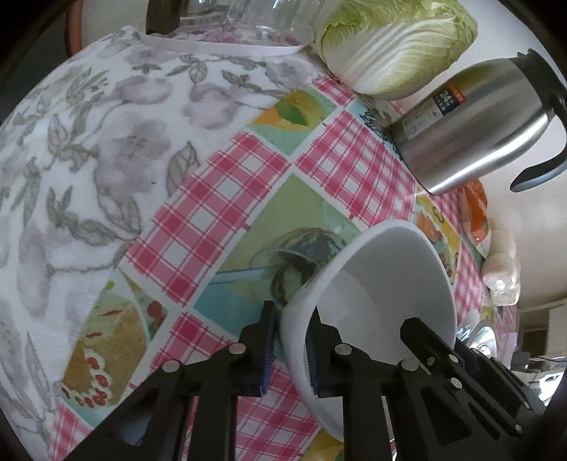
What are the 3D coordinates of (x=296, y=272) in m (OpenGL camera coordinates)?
(0.006, -0.014, -0.141)

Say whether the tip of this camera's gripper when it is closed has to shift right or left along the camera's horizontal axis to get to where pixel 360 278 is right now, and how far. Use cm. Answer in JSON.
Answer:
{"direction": "right", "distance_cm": 5.0}

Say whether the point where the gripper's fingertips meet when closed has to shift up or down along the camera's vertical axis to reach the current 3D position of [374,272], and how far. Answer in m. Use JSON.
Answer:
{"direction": "up", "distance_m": 0.020}

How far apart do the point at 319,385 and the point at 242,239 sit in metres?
0.094

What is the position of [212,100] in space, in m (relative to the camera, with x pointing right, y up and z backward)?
(-0.063, 0.126, -0.144)

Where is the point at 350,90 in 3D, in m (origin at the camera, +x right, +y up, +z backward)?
(0.083, 0.210, -0.223)

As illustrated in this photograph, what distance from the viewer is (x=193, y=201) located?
124 millimetres

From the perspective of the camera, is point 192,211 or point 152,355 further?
point 192,211

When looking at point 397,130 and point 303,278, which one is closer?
point 303,278

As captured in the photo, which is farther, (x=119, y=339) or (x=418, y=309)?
(x=418, y=309)

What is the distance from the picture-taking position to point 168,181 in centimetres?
12.0

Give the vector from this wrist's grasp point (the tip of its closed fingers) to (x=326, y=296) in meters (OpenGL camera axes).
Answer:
(0.026, 0.004, -0.009)

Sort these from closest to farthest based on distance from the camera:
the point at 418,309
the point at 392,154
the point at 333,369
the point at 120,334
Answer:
the point at 333,369 → the point at 120,334 → the point at 418,309 → the point at 392,154

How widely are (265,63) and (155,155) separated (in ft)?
0.564

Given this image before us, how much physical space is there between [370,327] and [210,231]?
0.431 ft

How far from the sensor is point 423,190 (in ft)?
0.755

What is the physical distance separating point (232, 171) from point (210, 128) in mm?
43

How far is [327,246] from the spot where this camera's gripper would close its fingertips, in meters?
0.052

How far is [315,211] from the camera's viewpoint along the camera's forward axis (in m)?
0.156

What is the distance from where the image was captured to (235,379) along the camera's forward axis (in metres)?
0.067

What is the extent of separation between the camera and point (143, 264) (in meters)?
0.106

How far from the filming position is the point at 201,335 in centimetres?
11.1

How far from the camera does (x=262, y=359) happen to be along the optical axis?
0.074m

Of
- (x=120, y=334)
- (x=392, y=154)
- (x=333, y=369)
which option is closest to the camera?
(x=333, y=369)

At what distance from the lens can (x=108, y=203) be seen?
10.1 cm

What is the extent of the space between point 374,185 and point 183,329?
19.1cm

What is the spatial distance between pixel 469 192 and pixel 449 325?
0.885 ft
